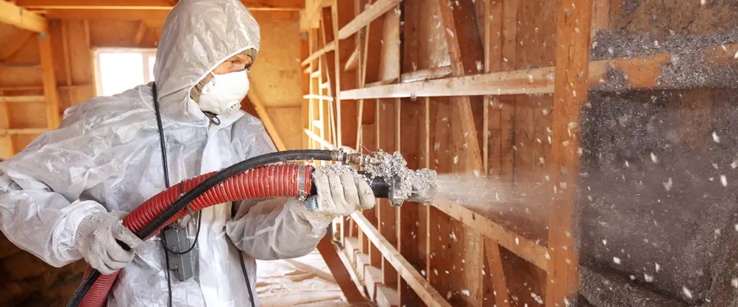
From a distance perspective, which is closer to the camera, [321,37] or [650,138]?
[650,138]

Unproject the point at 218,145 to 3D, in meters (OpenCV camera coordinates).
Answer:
(-0.47, -0.02, 1.45)

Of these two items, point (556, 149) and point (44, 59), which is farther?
point (44, 59)

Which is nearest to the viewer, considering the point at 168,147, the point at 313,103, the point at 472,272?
the point at 168,147

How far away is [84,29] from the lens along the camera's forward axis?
719 cm

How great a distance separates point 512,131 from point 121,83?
1388 cm

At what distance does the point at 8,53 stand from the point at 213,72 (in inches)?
322

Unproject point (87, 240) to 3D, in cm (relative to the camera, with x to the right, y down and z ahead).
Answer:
(-71, 22, 116)

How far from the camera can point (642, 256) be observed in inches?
42.2

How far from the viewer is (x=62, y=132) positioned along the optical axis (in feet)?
4.22

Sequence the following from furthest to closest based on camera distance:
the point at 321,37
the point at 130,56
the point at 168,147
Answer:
the point at 130,56
the point at 321,37
the point at 168,147

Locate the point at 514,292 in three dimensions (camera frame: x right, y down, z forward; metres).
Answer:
(0.55, 0.53, 1.77)

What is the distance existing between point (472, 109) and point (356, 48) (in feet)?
6.43

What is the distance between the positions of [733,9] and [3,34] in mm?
9366

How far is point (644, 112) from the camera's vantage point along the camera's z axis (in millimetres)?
1060

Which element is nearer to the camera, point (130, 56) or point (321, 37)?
point (321, 37)

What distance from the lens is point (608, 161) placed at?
1119mm

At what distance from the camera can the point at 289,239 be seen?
1.33 metres

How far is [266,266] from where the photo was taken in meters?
4.32

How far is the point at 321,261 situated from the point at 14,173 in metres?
3.57

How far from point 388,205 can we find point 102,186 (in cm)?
226

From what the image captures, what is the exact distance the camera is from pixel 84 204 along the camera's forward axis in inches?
48.4

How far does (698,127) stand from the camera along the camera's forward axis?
954 mm
